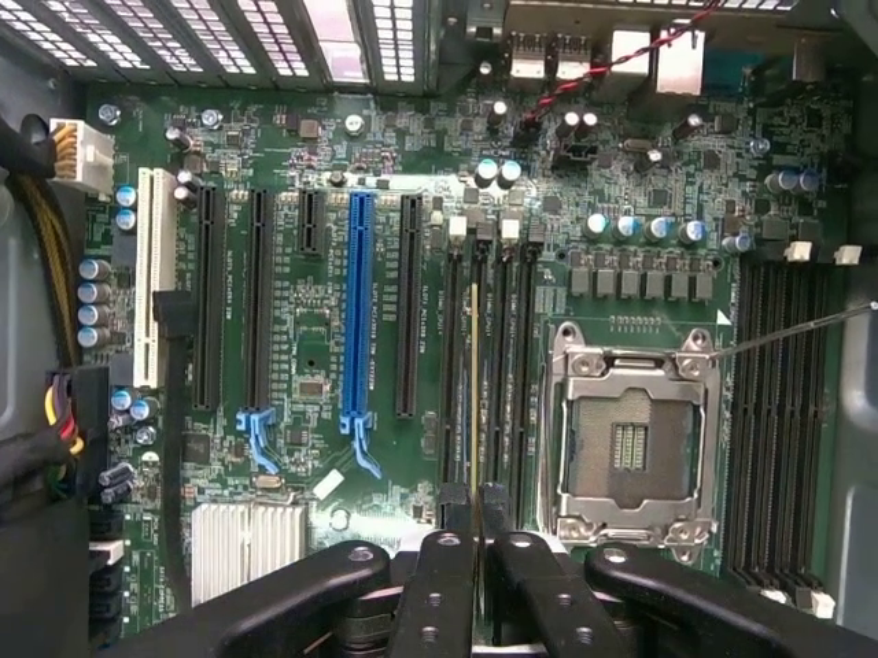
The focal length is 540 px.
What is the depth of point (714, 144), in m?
0.226
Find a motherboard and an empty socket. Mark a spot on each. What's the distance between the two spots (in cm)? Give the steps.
Motherboard: at (343, 151), depth ≈ 22.3 cm
Empty socket: at (631, 446), depth ≈ 22.7 cm
Gap in the image plane ≈ 17.2 cm
Depth gap = 22.7 - 22.3 = 0.4 cm
Straight-line distance = sqrt(gap in the image plane^2 + depth gap^2) = sqrt(17.2^2 + 0.4^2) = 17.2 cm
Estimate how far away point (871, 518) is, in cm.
21.5
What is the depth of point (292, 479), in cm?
22.7
